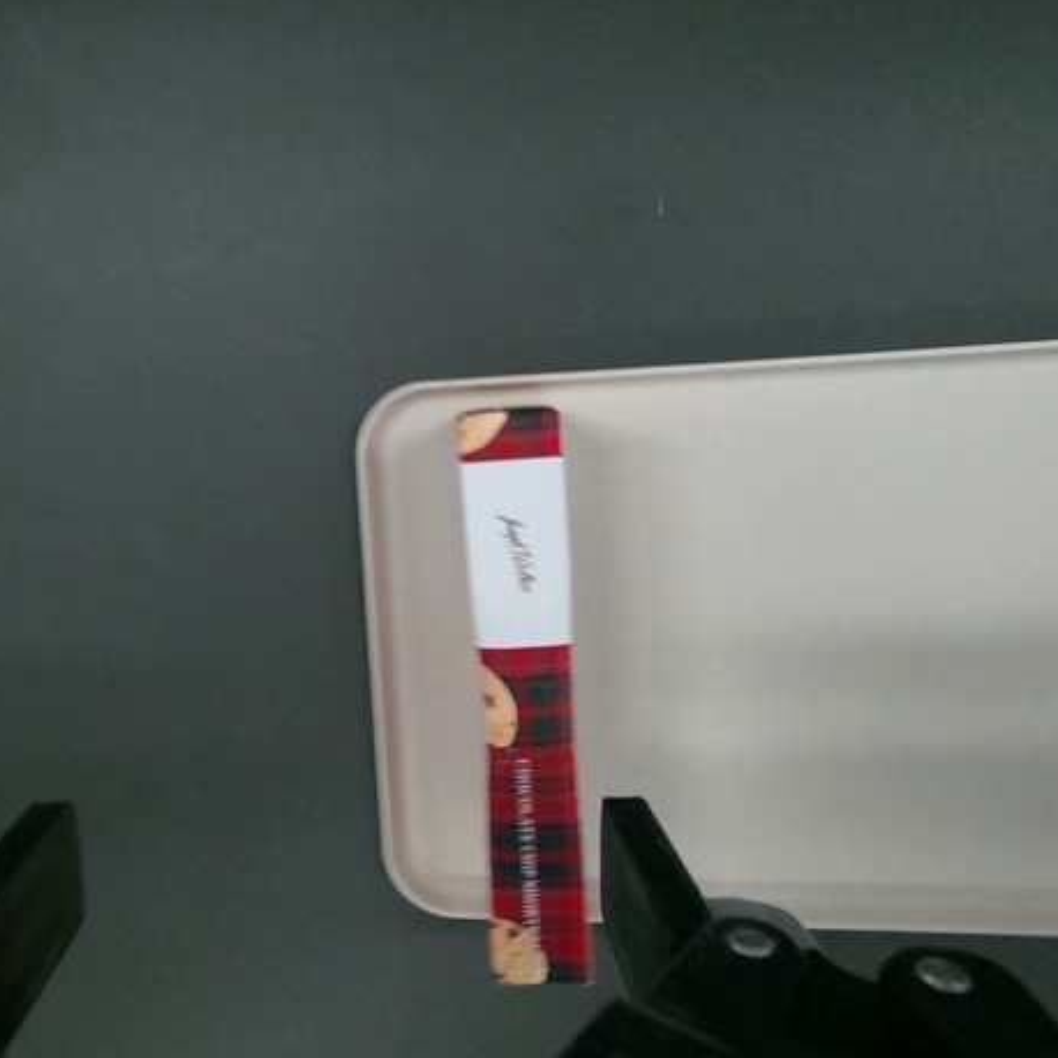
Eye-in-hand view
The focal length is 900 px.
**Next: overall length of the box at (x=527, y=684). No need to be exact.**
~22 centimetres

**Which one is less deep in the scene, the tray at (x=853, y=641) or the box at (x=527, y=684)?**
the box

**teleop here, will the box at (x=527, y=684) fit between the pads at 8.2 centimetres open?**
yes

